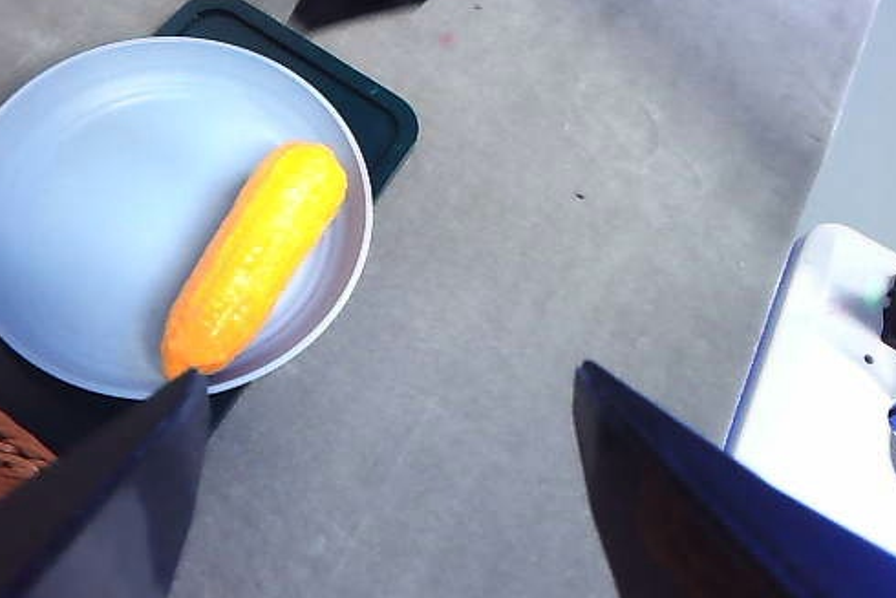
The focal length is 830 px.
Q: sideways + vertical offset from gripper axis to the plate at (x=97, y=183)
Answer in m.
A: 0.160 to the left and 0.083 down
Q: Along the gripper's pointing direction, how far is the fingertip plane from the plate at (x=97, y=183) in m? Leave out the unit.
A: 0.316
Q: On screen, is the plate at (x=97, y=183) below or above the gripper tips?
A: above
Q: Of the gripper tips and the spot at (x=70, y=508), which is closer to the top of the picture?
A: the gripper tips
